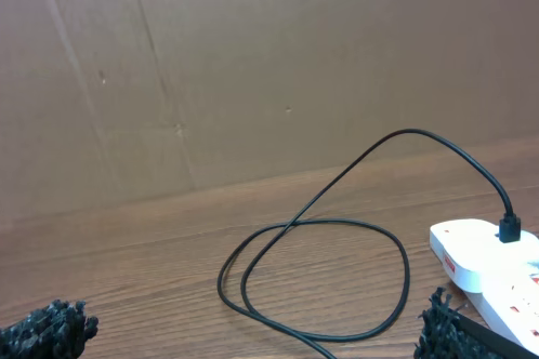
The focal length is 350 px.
> Please estimate the fingertips' distance from the power strip at <518, 287>. Answer in centimetres. Just the number.
28
